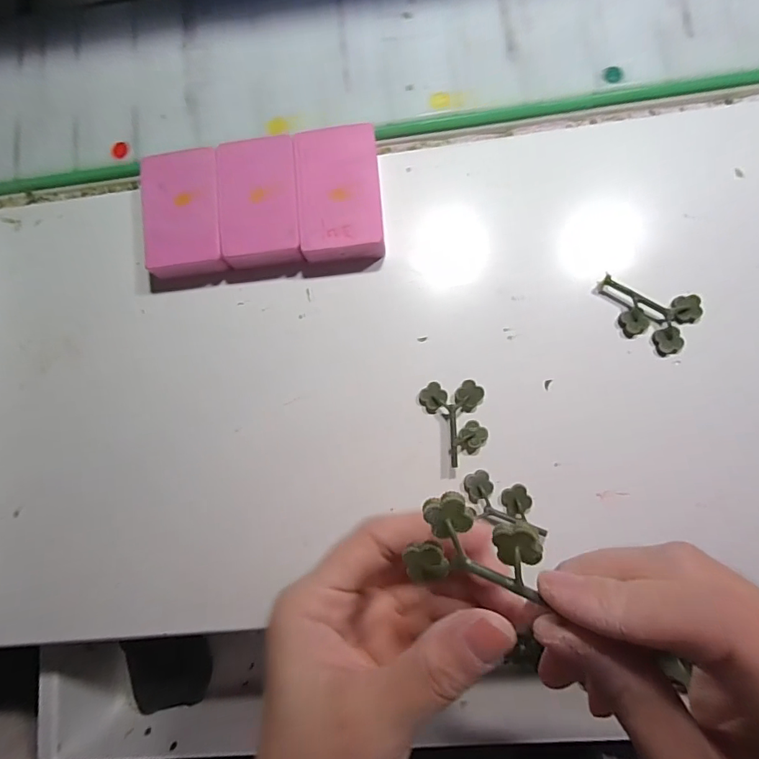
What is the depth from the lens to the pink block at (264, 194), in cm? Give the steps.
Edges: (251, 139), (260, 267)
Physical size across the line of sight ≈ 7.1 cm
Apparent size = √((260 - 251)² + (267 - 139)²) = 128 px
Focal length ≈ 440 px
Depth = focal length · physical size / apparent size = 440 · 7.1 / 128 = 24.4 cm
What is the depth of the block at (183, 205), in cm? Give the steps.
Edges: (174, 152), (187, 276)
Physical size across the line of sight ≈ 7.0 cm
Apparent size = √((187 - 174)² + (276 - 152)²) = 125 px
Depth = focal length · physical size / apparent size = 440 · 7.0 / 125 = 24.6 cm
